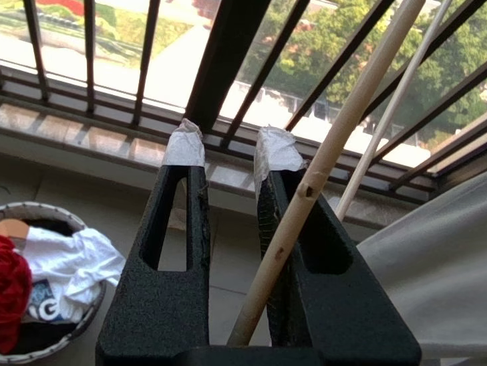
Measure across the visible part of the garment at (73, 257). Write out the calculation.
Real span ≈ 15.8 cm
Edge pixels: (46, 280), (103, 235)
Span in pixels = sqrt((103 - 46)^2 + (280 - 235)^2) = 73 px
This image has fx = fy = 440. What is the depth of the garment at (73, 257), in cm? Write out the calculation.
Distance = focal length * real span / span in pixels = 440 * 15.8 / 73 = 95.2 cm
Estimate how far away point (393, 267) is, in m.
0.622
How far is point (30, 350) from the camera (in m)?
0.939
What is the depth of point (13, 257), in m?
0.906
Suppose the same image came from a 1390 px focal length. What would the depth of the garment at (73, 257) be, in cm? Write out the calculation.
Distance = focal length * real span / span in pixels = 1390 * 15.8 / 73 = 300.8 cm
